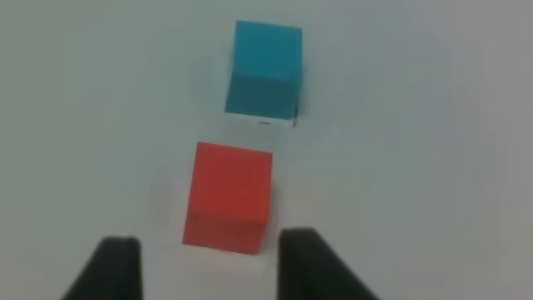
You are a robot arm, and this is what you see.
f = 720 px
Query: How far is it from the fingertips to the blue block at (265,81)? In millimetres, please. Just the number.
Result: 286
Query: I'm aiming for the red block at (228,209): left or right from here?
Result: right
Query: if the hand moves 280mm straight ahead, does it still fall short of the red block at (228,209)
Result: No.
